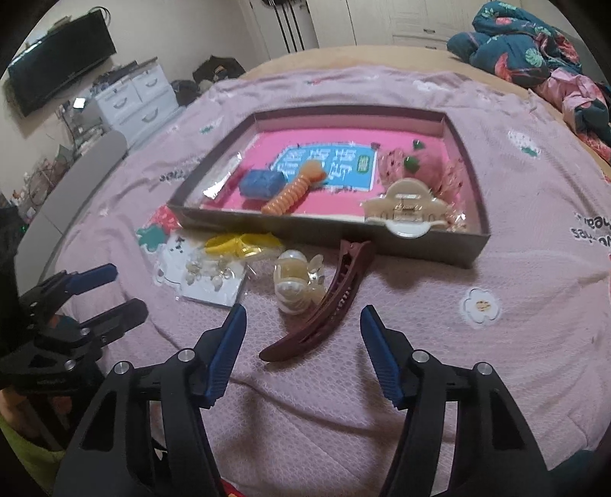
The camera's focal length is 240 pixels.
Q1. Estimate the distance that separates the bag seen at column 241, row 243 and the dark red hair clip seen at column 325, row 304. A rough figure will do. Write numbers in words.
A1. Eight centimetres.

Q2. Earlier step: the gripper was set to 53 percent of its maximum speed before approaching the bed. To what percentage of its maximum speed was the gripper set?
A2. 53 percent.

Q3. which one closer to camera, the dark red hair clip seen at column 325, row 304 or the orange spiral clip seen at column 294, row 193?
A3. The dark red hair clip.

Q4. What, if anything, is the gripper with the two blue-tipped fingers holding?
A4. Nothing.

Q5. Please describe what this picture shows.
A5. The picture shows a bed with a pale pink sheet, on which a pink-lined box and several small accessories lie in front of a robotic gripper.

Q6. What depth does the camera see point column 123, row 351 at? A rough figure will do. Write numbers in words.
A6. Seventeen centimetres.

Q7. depth from camera for the bag seen at column 241, row 243
A rough figure will do. Write numbers in words.
A7. Eighteen centimetres.

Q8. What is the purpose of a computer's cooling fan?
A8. A cooling fan moves air to carry heat away from the computer's components.

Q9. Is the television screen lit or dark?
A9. The television screen is dark.

